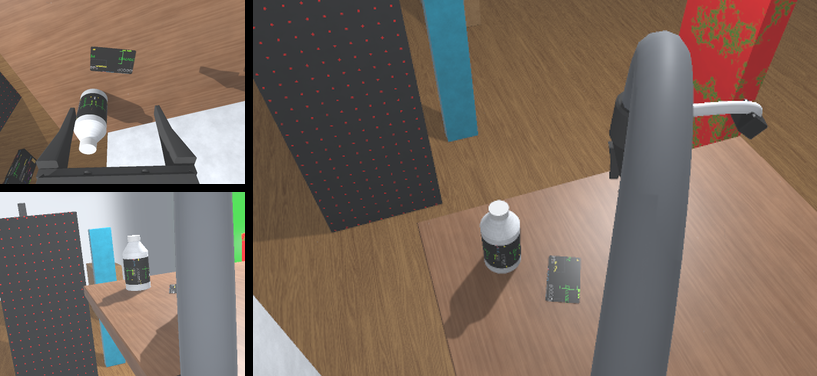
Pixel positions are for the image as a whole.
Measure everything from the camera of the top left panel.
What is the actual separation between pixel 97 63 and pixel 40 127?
1.73 m

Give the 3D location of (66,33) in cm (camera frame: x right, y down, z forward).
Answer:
(-10.1, -10.5, 32.3)

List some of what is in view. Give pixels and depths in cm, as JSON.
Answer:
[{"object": "card", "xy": [112, 60], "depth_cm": 36.0}, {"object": "bottle", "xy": [91, 120], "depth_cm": 33.4}]

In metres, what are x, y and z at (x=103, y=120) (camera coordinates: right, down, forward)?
(-0.036, 0.053, 0.352)

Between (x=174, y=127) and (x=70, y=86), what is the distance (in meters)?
0.56

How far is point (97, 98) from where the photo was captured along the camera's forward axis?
0.38m

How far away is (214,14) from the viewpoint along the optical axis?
1.030 ft

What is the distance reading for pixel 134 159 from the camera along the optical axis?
767 millimetres

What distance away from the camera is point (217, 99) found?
1.434 feet

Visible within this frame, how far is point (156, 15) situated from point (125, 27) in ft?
0.18

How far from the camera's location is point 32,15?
301 mm

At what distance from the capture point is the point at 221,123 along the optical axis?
2.517ft

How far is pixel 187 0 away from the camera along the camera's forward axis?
0.30m

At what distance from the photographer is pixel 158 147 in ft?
2.54
